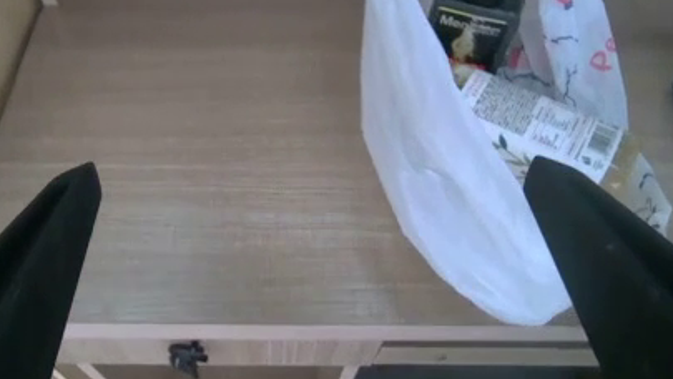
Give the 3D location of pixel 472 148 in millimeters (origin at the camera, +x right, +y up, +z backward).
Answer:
(72, 21, -311)

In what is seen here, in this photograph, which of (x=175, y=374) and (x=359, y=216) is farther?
(x=175, y=374)

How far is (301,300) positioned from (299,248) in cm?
4.0

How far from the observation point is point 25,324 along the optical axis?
0.083 m

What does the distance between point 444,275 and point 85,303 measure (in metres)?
0.236

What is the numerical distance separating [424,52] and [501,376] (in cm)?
93.3

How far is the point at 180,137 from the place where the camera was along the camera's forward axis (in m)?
0.442

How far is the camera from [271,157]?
0.442m

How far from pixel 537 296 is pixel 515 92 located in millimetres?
164

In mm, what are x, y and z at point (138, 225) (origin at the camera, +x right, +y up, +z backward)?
(-147, -27, -392)

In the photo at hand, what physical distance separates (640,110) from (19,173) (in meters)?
0.524

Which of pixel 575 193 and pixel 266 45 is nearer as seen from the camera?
pixel 575 193

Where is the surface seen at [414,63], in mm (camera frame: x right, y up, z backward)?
(45, 75, -343)

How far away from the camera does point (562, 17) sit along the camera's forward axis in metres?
0.463

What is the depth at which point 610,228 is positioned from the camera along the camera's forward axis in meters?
0.110

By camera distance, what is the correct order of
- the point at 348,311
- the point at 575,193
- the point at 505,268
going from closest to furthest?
1. the point at 575,193
2. the point at 505,268
3. the point at 348,311

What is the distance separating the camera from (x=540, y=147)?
40.3cm

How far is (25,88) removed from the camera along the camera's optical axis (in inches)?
17.80

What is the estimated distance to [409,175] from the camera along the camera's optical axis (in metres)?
0.346

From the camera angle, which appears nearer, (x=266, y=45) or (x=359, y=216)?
(x=359, y=216)

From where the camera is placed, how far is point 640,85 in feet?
1.753

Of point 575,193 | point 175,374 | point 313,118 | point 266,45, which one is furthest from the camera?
point 175,374

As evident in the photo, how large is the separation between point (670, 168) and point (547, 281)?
233 millimetres
